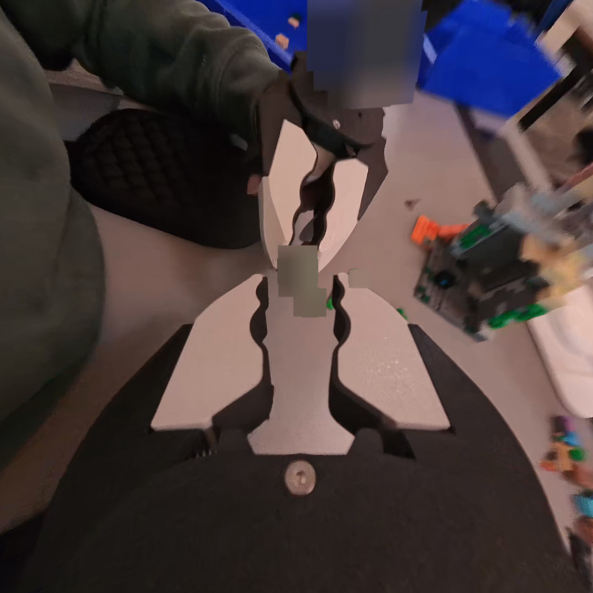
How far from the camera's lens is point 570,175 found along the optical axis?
96.47 inches

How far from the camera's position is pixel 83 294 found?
0.179 meters

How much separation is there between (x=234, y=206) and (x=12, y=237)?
15.4cm

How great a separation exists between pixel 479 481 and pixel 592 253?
31.3cm

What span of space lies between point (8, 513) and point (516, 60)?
2.819 feet

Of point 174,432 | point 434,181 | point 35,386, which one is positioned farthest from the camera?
point 434,181

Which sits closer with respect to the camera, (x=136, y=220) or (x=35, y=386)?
(x=35, y=386)

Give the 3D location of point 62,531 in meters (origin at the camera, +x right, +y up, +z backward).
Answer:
(-0.041, -0.041, -0.047)

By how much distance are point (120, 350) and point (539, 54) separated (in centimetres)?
93.1

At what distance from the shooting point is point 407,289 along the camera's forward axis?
305 mm

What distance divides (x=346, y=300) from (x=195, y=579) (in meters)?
0.085

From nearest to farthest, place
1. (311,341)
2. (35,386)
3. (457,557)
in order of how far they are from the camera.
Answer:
(457,557), (35,386), (311,341)

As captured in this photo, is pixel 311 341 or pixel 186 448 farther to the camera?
pixel 311 341

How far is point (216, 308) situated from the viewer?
0.102m

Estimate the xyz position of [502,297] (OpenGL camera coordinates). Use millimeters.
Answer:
(234, 0, -293)

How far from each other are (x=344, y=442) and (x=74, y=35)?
1.418ft

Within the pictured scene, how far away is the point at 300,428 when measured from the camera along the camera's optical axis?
0.210 metres

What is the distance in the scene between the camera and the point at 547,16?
249.0 cm

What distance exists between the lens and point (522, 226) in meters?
0.265

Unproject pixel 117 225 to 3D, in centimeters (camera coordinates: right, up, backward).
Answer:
(-15.8, 6.3, -23.1)

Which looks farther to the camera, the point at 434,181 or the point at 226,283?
the point at 434,181

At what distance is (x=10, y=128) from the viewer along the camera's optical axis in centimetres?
14.6

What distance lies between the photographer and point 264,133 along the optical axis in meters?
0.157
